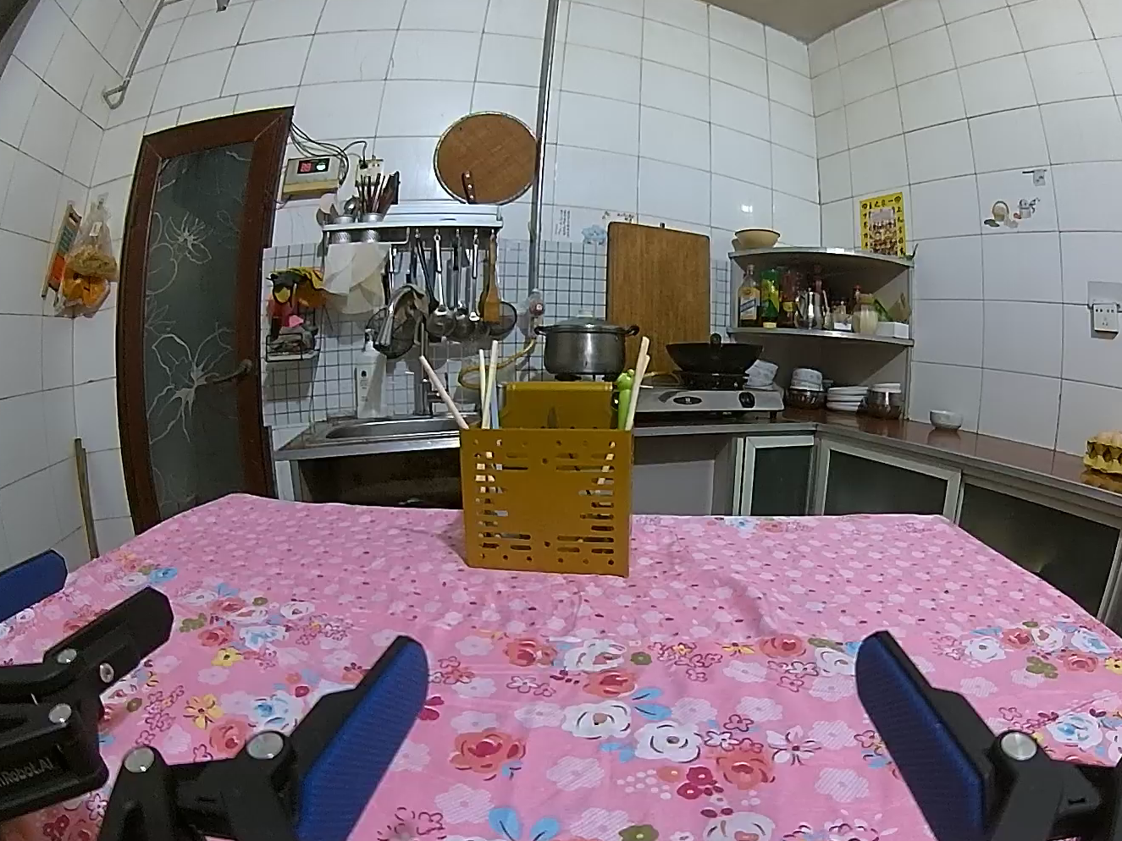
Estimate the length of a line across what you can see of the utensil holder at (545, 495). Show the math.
True size ≈ 15.1 cm
Opposite edges: (463, 502), (631, 502)
Size in the image = 631 − 463 = 168 px
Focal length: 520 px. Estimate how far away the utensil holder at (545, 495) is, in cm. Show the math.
Distance from the camera = focal length × true size / size in the image = 520 × 15.1 / 168 = 46.7 cm
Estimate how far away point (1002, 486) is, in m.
1.013
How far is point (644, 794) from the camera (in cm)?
20.9
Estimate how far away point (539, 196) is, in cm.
160.4
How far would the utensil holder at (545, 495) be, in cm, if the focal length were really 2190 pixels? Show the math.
Distance from the camera = focal length × true size / size in the image = 2190 × 15.1 / 168 = 196.8 cm
